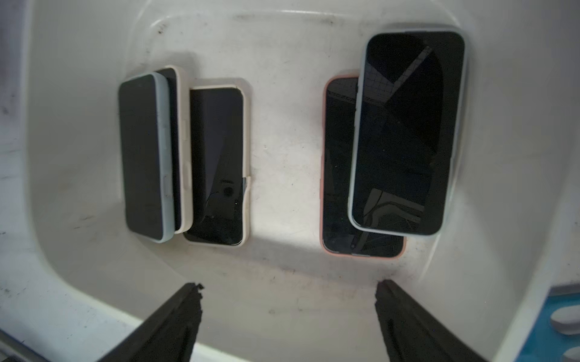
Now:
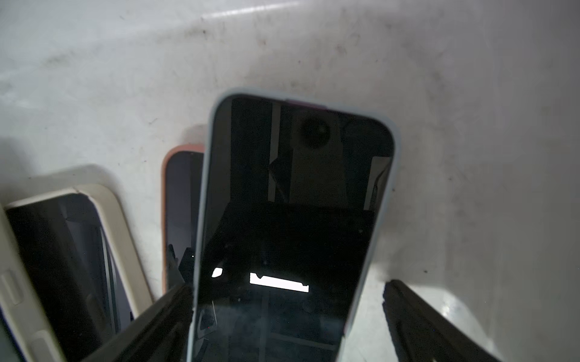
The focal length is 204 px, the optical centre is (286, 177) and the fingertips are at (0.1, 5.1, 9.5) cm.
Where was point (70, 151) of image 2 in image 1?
[229, 68]
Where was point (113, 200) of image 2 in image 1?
[248, 101]
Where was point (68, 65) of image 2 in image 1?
[247, 21]
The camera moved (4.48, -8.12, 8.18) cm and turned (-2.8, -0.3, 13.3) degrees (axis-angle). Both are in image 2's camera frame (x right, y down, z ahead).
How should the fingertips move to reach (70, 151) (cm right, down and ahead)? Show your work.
Match in image 1: (229, 68)
Lens distortion: small
With the camera's turn undone = (229, 68) rotated by (2.8, 0.3, -13.3) degrees = (203, 72)
Shift in x = 203 − 70 = 133 px
Pixels from centre = 203 − 286 = -83 px
Depth = (focal length × move right − pixels from centre × move ahead) / shift = (204 × 4.48 − (-83) × 8.18) / 133 = (913.92 − (-678.94)) / 133 = 1592.86 / 133 = 12.0 cm
Right of the camera ≈ -12.8 cm
Down from the camera ≈ -1.4 cm
From the fingertips = (right, down, depth) − fingertips = (-12.8, -1.4, 12.0) − (0.1, 5.1, 9.5) = (-12.9, -6.5, 2.5) cm
Between the fingers? no
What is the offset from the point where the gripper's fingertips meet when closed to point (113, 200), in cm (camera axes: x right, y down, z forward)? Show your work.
Match in image 1: (248, 101)
Lens distortion: small
With the camera's turn undone = (248, 101) rotated by (2.8, 0.3, -13.3) degrees = (230, 101)
Shift in x = 230 − 113 = 117 px
Pixels from centre = 230 − 286 = -56 px
Depth = (focal length × move right − pixels from centre × move ahead) / shift = (204 × 4.48 − (-56) × 8.18) / 117 = (913.92 − (-458.08)) / 117 = 1372 / 117 = 11.7 cm
Right of the camera = (x − centre x) × depth / focal length = (113 − 286) × 11.7 / 204 = -9.9 cm
Down from the camera = (y − centre y) × depth / focal length = (200 − 177) × 11.7 / 204 = 1.3 cm
From the fingertips = (right, down, depth) − fingertips = (-9.9, 1.3, 11.7) − (0.1, 5.1, 9.5) = (-10.0, -3.8, 2.2) cm
Between the fingers? no
